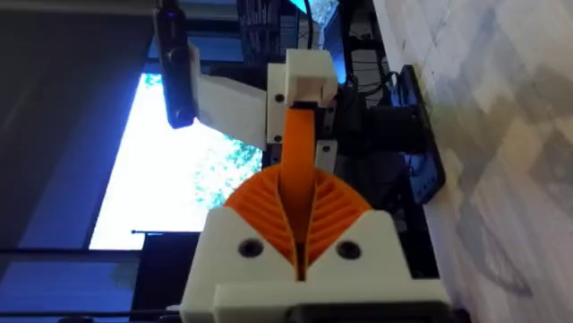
What's the camera depth reading for the point at [23, 85]? ~2.563 m
Please tell me the depth of the point at [47, 297] as seen from the camera. ~1.821 m
Out of the point at [221, 122] and the point at [419, 67], which one is the farther away? the point at [419, 67]
Find the distance between the point at [445, 27] and the camera. ~0.390 m
Which is nearer to the camera, would you say: the point at [418, 149] or the point at [124, 175]? the point at [418, 149]
